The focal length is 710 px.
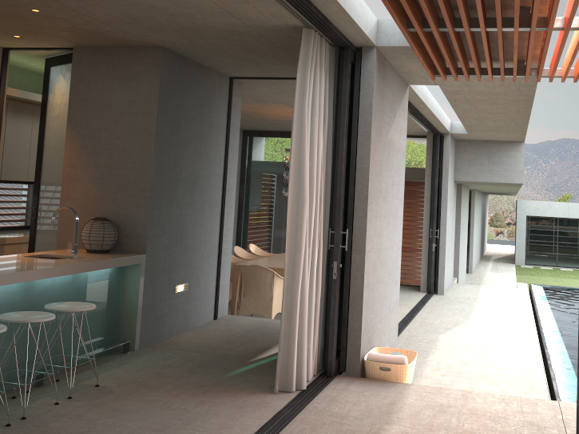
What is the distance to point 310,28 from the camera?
18.7ft

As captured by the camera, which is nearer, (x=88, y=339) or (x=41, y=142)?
(x=88, y=339)

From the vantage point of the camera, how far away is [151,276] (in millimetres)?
7160

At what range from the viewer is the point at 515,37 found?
4830 mm

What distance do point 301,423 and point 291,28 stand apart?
3.09 m

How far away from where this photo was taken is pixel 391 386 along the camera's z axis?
242 inches

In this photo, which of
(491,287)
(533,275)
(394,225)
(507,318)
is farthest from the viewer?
(533,275)

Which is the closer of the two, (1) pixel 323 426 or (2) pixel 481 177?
(1) pixel 323 426

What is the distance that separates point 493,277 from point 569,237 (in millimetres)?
7429

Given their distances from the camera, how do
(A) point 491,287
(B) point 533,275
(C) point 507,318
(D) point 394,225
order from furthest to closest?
1. (B) point 533,275
2. (A) point 491,287
3. (C) point 507,318
4. (D) point 394,225

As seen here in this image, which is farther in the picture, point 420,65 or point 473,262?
point 473,262

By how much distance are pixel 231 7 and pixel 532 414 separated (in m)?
3.87

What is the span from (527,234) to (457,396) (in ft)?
84.7

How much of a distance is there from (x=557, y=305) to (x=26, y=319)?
11.1 metres

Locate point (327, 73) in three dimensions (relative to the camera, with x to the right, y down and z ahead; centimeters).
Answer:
(34, -128, 623)

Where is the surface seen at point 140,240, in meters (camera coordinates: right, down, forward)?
(-1.44, 0.22, 7.04)

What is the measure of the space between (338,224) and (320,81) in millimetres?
1266

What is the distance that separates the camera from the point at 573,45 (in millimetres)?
5167

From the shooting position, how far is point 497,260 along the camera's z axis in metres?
31.9

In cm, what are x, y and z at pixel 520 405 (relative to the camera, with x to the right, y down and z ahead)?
(184, 150, 573)

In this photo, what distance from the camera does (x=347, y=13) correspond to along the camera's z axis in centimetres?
522

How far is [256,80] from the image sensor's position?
8755 millimetres

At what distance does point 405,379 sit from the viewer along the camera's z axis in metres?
6.34
